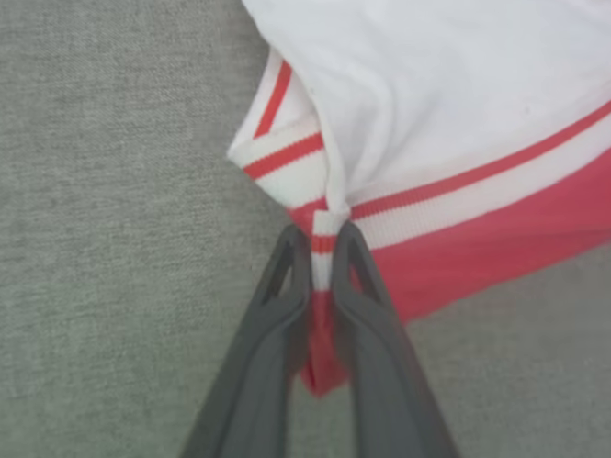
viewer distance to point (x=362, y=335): 73 mm
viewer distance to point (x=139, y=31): 155 mm
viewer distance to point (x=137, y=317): 133 mm
